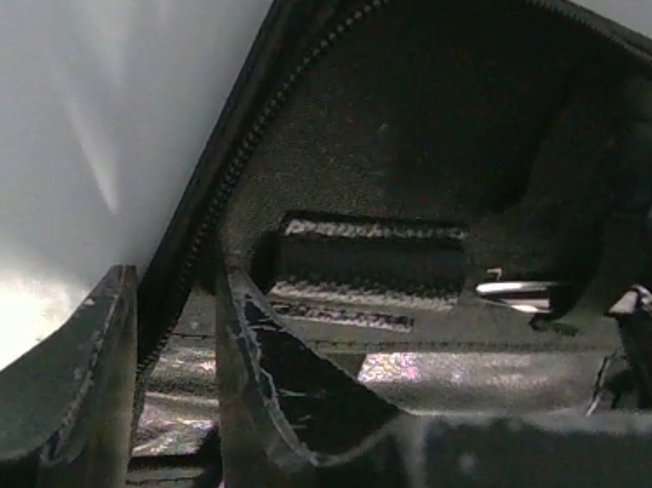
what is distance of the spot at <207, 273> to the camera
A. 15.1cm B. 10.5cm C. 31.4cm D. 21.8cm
A.
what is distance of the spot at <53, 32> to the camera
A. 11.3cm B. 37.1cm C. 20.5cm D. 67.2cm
A.
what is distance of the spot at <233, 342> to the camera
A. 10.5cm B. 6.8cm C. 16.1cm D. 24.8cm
A.
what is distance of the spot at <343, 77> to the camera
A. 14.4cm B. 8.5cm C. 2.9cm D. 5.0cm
A.
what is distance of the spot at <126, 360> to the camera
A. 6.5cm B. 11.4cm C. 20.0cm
B.
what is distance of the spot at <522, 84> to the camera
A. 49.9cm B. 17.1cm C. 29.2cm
B.
